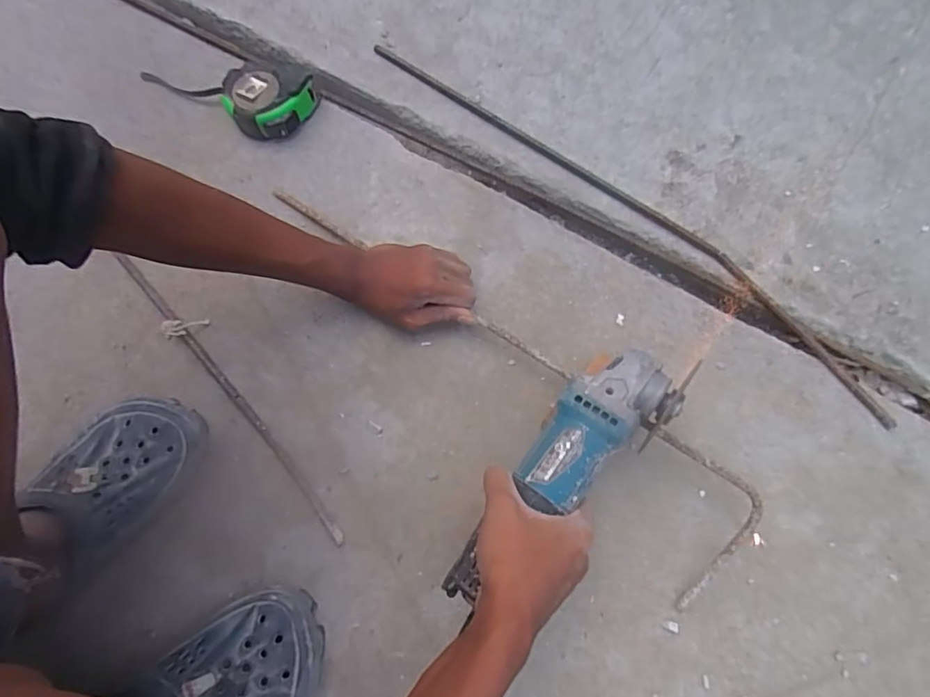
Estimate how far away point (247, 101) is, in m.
0.62
